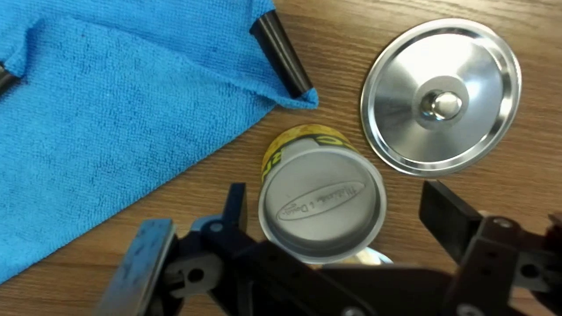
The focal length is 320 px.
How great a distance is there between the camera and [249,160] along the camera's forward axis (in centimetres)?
22.3

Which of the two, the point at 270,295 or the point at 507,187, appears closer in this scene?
the point at 270,295

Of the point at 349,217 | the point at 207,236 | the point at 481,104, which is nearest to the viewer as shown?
the point at 207,236

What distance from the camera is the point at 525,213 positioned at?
0.239 metres

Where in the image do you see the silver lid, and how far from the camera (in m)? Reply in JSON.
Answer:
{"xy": [439, 136], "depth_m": 0.216}

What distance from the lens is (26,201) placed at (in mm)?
220

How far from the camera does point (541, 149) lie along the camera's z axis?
0.737 ft

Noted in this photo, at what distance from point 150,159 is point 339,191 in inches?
4.89

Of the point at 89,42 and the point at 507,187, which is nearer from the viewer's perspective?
the point at 89,42

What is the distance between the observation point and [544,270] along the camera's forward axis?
0.365ft

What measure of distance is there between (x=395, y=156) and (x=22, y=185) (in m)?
0.254

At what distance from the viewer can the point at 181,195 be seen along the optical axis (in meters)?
0.230

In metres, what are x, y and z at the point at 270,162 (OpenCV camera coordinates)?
(-0.006, 0.002, 0.183)

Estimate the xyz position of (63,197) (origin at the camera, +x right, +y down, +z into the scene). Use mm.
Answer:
(-148, 26, 219)

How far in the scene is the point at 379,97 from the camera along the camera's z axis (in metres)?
0.209

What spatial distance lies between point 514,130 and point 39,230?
335 millimetres

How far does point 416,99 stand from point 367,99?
0.102 feet

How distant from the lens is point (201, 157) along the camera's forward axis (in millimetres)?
214
